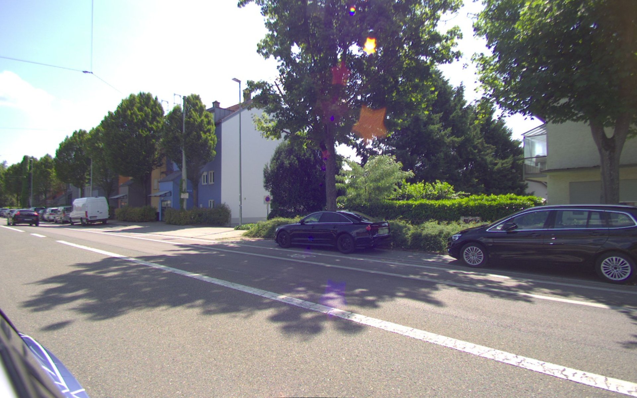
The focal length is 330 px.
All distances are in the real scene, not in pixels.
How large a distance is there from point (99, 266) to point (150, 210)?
27334 mm

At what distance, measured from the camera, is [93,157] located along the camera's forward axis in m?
43.9

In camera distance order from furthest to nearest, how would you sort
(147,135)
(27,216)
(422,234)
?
(147,135)
(27,216)
(422,234)

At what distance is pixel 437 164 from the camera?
2869 centimetres

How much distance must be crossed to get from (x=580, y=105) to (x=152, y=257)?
12583 millimetres

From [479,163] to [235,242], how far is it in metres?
31.9

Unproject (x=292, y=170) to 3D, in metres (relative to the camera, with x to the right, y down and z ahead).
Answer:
(-1.33, -1.71, 21.17)

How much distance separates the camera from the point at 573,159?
15901mm

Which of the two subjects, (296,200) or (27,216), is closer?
(296,200)

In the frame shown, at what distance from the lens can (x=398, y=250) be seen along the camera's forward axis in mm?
12004

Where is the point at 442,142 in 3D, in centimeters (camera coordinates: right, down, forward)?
(1181, -494, 3026)

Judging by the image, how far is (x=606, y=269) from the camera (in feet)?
22.5

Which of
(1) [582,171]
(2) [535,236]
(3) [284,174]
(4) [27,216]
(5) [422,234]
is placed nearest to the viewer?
(2) [535,236]

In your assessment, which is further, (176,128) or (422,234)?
(176,128)

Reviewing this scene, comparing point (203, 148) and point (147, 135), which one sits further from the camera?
point (147, 135)

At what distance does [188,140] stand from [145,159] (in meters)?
10.4

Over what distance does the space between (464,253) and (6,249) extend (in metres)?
15.4

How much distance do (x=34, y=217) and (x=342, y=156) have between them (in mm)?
26771

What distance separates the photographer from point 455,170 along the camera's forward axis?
106 feet

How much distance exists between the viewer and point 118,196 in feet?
157

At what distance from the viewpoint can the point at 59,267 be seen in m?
8.22

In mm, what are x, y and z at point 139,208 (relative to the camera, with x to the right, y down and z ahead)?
(-20968, 1229, 39782)

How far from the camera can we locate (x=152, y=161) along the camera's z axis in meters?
34.0
